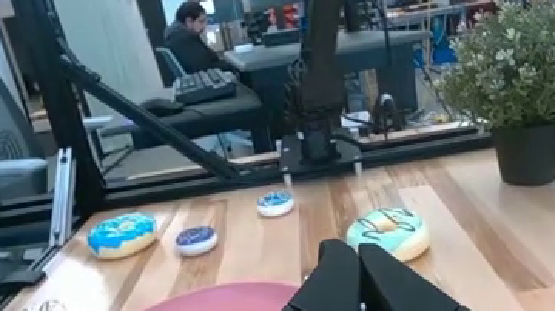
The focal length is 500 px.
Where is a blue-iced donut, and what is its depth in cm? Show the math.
Location: (124, 234)
Opposite edges: (88, 246), (156, 226)
Span in pixels = √((156 − 88)² + (246 − 226)²) = 71 px
Real span ≈ 8.3 cm
Depth = focal length × real span / span in pixels = 500 × 8.3 / 71 = 58.5 cm
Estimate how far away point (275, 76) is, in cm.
114.4
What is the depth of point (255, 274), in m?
0.51
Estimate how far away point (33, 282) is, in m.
0.57
